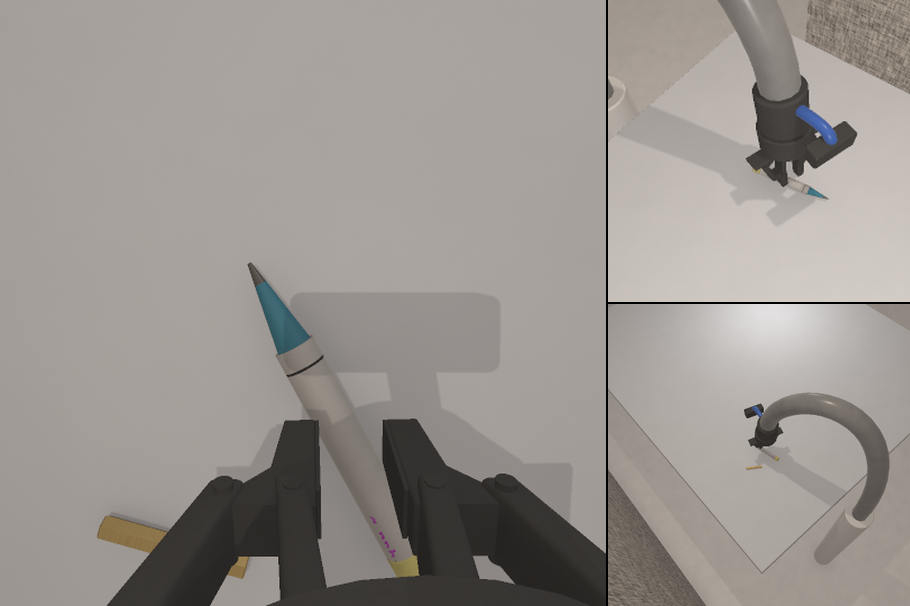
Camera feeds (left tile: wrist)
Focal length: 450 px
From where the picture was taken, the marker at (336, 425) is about 15.0 cm away.
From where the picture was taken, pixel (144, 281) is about 16.2 cm away.
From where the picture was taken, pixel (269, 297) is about 15.1 cm away.
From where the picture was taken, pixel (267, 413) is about 16.5 cm away.
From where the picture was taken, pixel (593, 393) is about 16.3 cm away.
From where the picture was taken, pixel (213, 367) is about 16.4 cm away.
